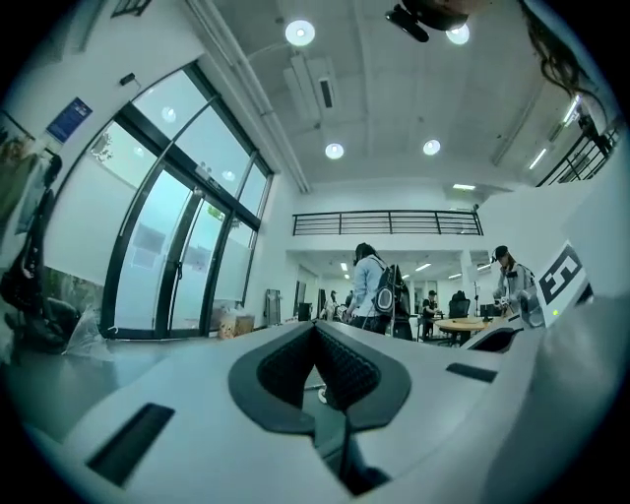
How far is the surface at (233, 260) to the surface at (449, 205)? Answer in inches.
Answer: Approx. 269.1 in
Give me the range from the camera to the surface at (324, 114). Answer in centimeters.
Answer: Approx. 341.6 cm
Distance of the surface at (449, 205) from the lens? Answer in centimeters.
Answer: Approx. 410.8 cm
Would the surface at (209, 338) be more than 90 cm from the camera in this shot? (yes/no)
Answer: Yes
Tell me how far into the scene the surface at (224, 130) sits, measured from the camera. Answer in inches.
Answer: Approx. 96.2 in
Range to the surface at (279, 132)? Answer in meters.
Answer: Approx. 3.349 m
